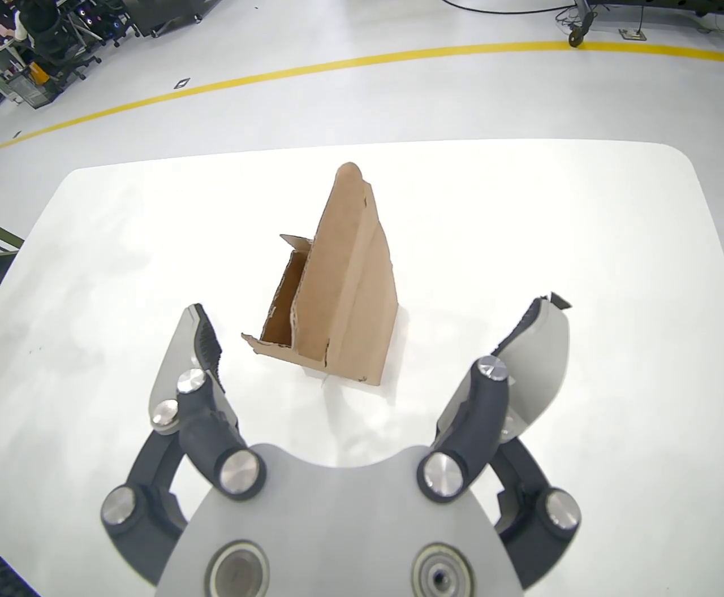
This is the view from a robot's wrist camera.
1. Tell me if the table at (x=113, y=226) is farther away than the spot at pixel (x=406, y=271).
Yes
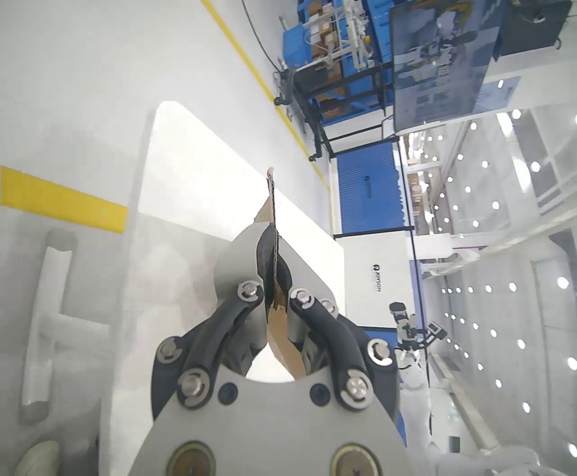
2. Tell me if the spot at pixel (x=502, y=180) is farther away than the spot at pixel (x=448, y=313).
No
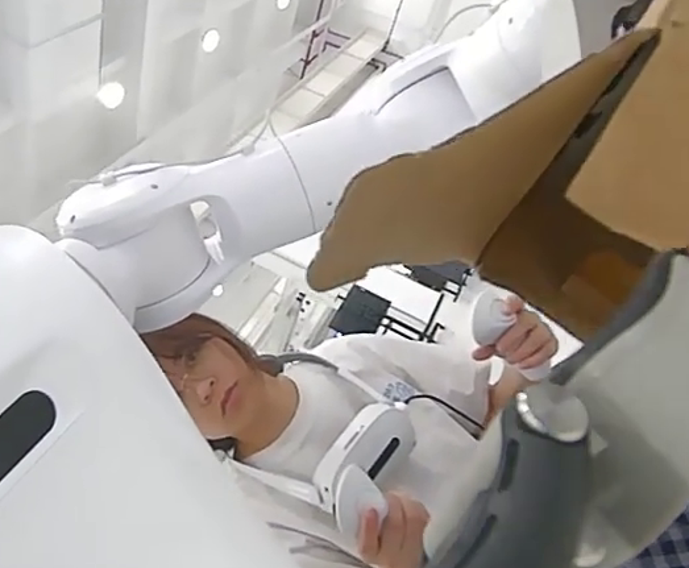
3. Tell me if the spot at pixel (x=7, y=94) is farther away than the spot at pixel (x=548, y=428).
Yes
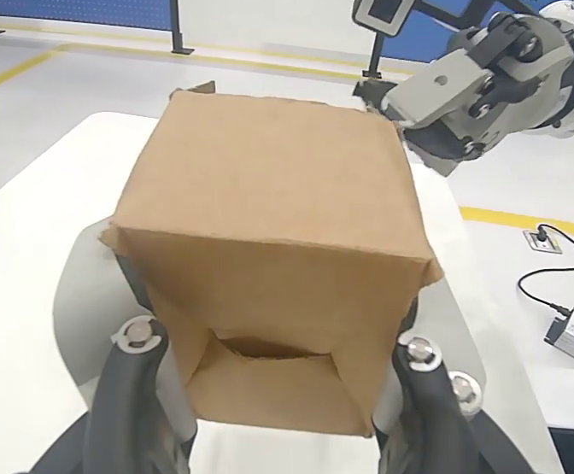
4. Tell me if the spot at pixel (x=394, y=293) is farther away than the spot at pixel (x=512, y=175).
No
